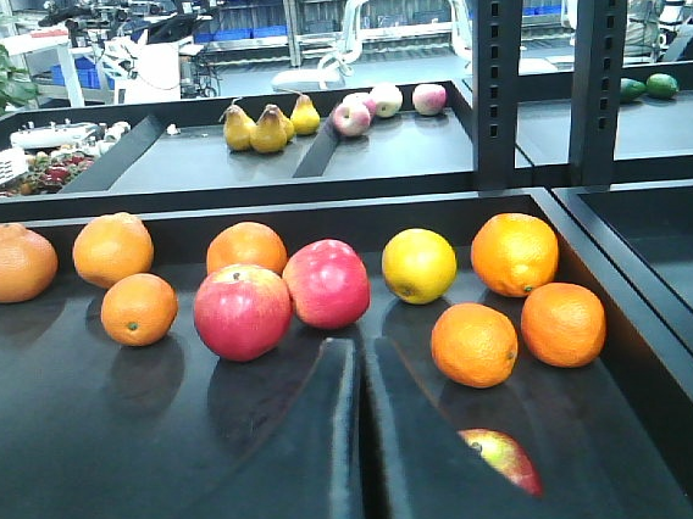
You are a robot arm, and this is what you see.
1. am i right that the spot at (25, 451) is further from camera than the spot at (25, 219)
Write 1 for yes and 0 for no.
0
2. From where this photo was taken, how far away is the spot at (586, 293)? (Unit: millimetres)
about 547 mm
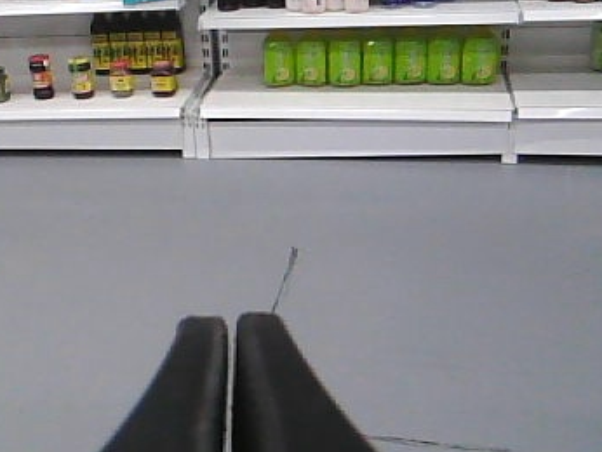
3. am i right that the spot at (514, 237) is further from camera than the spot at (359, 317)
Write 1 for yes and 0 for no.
1
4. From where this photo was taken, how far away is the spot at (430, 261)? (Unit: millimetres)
about 1989 mm
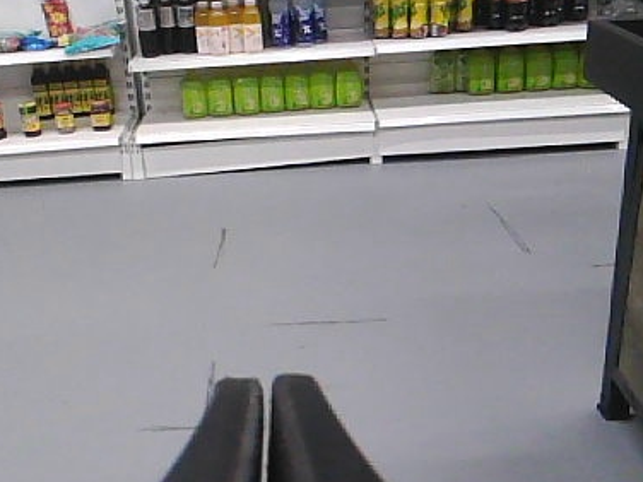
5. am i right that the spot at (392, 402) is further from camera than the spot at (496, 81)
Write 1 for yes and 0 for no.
0
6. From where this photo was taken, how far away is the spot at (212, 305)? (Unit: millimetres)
about 2163 mm
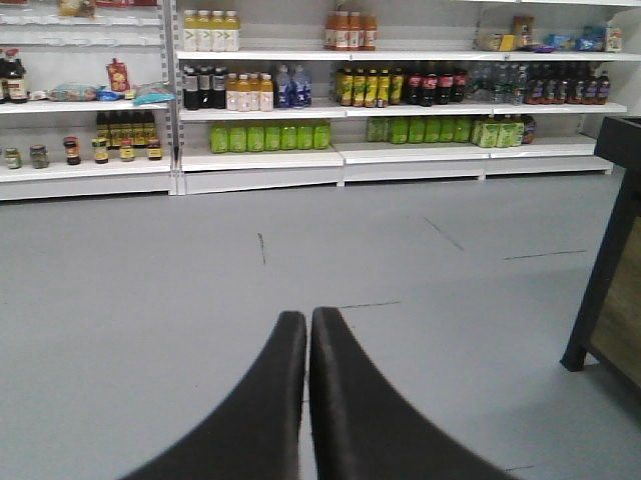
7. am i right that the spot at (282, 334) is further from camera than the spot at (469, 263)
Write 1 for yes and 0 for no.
0
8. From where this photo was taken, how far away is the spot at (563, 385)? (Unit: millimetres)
about 1419 mm
